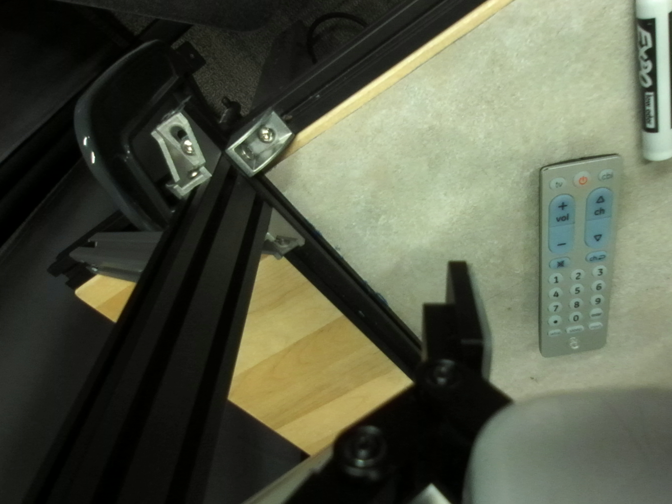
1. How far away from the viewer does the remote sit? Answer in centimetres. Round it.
~33 cm.
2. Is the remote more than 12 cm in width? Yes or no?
No.
